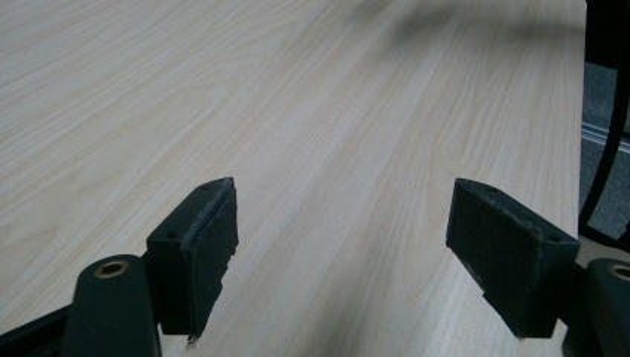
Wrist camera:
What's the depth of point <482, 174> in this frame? Approximately 0.190 m.
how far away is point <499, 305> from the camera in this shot 0.077 m or so.
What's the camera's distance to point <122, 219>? Estimated at 0.167 m.
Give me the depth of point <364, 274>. Roughly 0.152 m from the viewpoint.
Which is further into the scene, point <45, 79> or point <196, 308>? Looks like point <45, 79>.
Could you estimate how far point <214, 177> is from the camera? It's about 0.184 m away.
